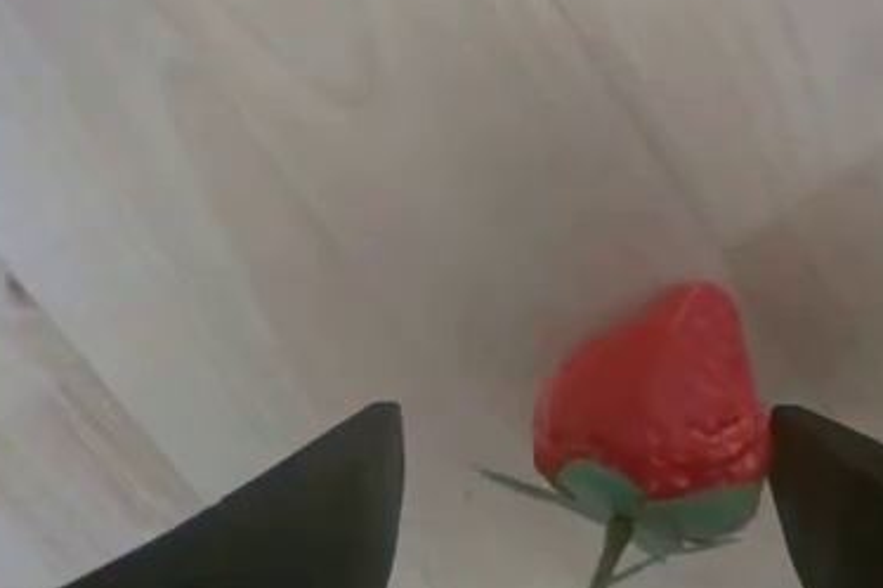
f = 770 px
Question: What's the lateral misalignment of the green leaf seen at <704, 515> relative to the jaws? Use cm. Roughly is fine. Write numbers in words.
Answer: right: one centimetre

